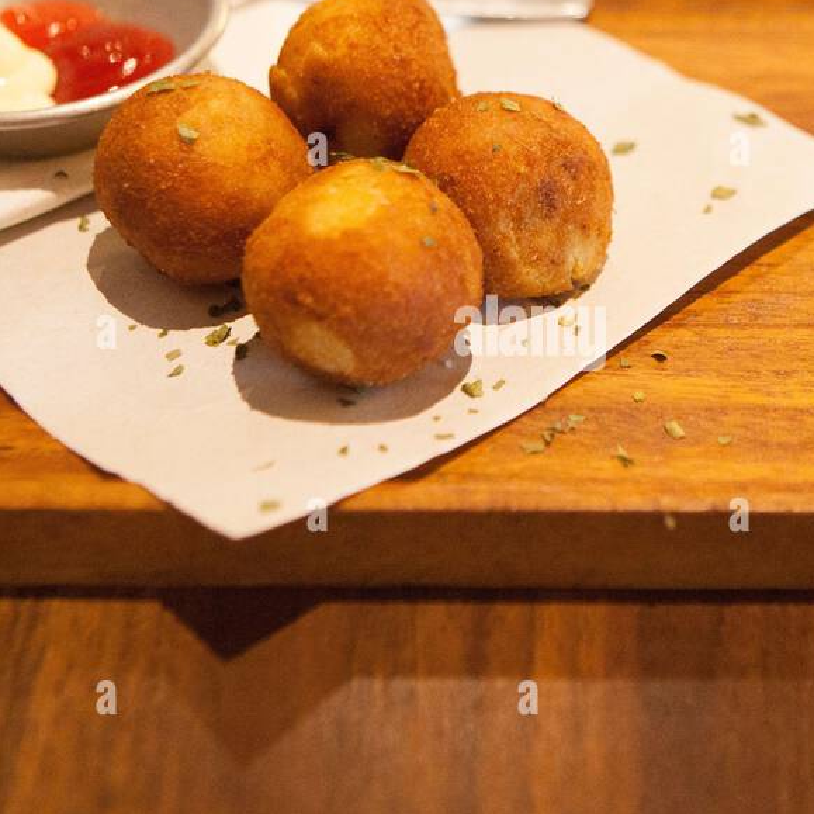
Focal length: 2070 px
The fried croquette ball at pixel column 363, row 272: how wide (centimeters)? 4.3 centimeters
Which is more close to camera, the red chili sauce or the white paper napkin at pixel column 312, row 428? the white paper napkin
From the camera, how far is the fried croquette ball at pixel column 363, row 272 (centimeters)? 37.9 centimeters
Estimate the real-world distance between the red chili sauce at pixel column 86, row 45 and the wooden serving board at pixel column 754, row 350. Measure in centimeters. 16.7 centimeters
